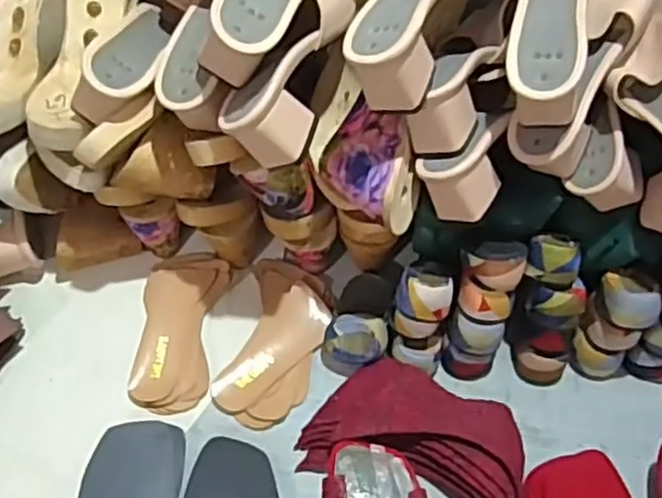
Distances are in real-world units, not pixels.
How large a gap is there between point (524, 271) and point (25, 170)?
0.479 metres

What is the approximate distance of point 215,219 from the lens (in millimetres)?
723

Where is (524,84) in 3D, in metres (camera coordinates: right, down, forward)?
(0.147, -0.124, 0.571)

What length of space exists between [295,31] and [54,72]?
26.4cm

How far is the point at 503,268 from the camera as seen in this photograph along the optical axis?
66.3 cm

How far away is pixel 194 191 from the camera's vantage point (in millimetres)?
697

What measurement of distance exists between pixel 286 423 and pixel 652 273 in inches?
14.71

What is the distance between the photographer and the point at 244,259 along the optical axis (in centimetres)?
78.2

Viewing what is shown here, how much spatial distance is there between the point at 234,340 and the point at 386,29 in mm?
354

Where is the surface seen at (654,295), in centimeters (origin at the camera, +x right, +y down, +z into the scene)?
(29.2, 4.4, 67.3)

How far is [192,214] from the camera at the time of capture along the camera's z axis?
712 mm

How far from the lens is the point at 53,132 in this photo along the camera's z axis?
636mm

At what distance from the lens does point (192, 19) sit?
63.6 centimetres

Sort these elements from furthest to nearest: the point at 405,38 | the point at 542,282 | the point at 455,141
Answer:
the point at 542,282 → the point at 455,141 → the point at 405,38

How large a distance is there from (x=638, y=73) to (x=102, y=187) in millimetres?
485

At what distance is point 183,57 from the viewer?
2.045ft

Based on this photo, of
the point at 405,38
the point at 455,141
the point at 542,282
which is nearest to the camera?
the point at 405,38

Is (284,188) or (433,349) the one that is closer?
(284,188)

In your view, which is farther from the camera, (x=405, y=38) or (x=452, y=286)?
(x=452, y=286)

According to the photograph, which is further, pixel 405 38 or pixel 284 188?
pixel 284 188

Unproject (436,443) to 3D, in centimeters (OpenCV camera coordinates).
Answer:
(9.6, 17.9, 66.2)

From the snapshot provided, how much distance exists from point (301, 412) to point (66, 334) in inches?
10.15

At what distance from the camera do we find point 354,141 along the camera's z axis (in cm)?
64.3
